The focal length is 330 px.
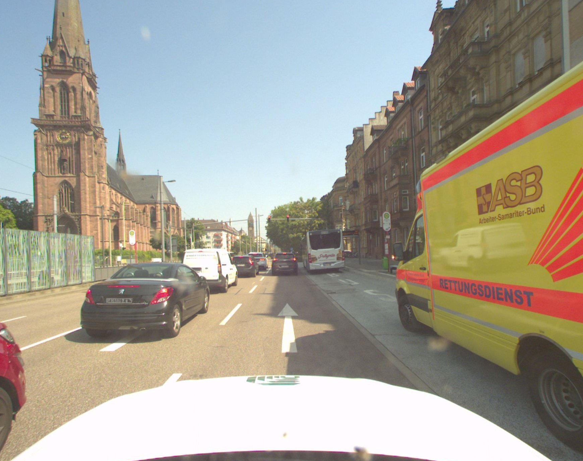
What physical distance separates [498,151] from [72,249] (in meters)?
18.9

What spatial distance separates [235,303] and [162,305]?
4567 millimetres

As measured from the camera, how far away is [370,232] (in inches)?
1873

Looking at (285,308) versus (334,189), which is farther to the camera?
(334,189)

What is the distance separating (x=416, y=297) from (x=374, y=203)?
4078 cm

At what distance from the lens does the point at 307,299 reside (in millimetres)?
10972

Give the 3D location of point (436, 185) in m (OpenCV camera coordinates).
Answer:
(1.87, -0.56, 4.43)

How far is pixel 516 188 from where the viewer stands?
2933 millimetres

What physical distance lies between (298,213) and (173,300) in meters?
74.1

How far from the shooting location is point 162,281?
5769 mm

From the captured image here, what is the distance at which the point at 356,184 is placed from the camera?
56.3 metres

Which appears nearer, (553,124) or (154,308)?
(553,124)

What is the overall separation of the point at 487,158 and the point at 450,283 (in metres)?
1.57

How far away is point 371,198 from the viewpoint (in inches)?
1776

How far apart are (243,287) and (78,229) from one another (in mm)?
71872

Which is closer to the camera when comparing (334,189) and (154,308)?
(154,308)

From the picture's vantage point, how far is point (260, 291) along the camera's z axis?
43.0ft

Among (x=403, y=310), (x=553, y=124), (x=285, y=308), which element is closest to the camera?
(x=553, y=124)

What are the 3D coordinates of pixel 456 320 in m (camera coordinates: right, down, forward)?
(1.97, 1.08, 4.02)

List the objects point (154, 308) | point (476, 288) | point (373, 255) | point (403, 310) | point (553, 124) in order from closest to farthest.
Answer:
point (553, 124)
point (476, 288)
point (154, 308)
point (403, 310)
point (373, 255)

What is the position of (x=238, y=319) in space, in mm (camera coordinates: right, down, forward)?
(-1264, 2087, 7527)

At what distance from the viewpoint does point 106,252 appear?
2439 inches

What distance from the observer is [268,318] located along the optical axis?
760 centimetres
